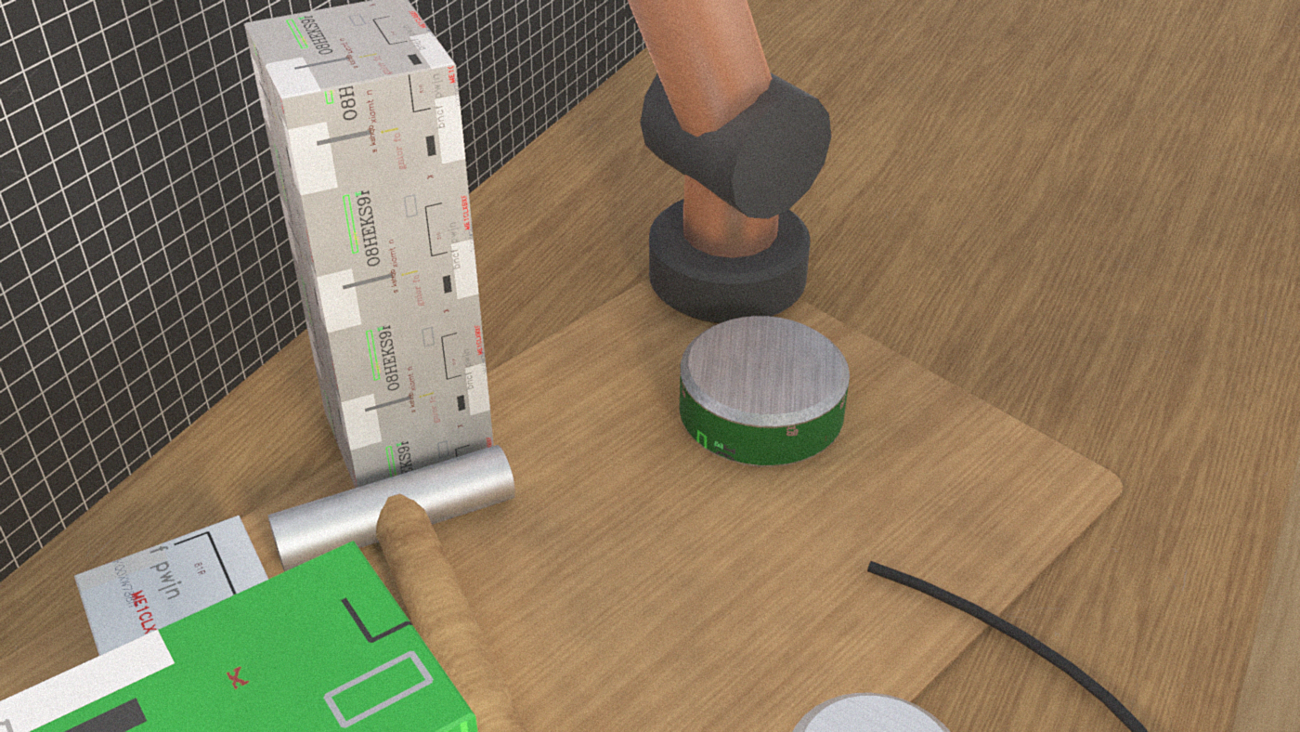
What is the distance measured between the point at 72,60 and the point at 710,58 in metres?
0.446

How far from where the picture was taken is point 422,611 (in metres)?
0.556

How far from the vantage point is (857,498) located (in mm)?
639

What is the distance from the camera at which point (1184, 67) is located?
98.8 centimetres

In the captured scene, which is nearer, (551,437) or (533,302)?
(551,437)

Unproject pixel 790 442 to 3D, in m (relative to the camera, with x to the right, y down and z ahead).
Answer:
(0.068, 0.037, 0.641)

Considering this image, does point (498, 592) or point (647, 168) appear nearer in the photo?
point (498, 592)

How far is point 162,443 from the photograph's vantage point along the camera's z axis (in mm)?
1024

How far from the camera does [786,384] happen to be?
0.650 meters

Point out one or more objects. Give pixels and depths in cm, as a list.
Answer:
- hammer [419, 561]: 57.3 cm
- can [763, 391]: 64.6 cm

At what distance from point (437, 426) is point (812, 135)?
0.248 meters

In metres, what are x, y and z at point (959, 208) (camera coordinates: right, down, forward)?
(0.197, -0.100, 0.839)

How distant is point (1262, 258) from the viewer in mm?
798

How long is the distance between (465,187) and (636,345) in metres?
0.198

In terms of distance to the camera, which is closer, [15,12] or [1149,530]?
[1149,530]

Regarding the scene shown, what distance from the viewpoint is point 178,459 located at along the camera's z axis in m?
0.661

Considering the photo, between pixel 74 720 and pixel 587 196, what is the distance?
0.608m

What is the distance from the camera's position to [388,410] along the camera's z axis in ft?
1.997
